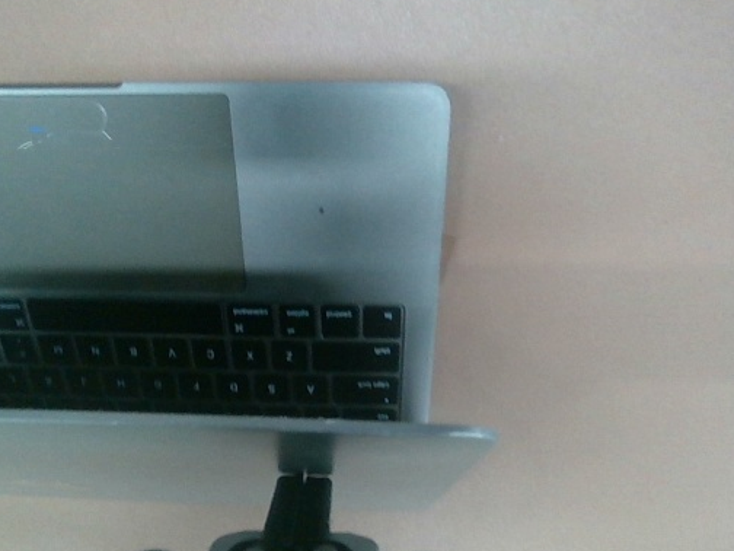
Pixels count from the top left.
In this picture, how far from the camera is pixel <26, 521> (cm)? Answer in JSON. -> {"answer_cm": 31.7}
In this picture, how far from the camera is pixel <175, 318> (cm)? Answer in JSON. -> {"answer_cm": 25.4}
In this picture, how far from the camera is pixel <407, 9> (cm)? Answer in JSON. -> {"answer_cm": 21.1}
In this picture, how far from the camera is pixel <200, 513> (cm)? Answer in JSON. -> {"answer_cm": 31.0}
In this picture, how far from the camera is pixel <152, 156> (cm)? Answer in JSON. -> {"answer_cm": 22.3}
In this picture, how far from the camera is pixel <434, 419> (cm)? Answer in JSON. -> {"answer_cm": 28.1}
